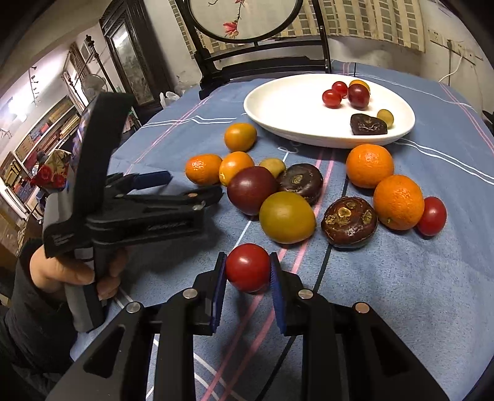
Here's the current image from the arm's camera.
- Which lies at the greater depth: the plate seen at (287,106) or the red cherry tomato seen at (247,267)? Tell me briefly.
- The plate sits farther back.
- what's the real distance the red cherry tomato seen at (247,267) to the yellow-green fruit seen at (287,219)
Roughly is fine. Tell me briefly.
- ~42 mm
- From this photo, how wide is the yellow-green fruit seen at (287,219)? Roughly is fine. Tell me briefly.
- 37 mm or so.
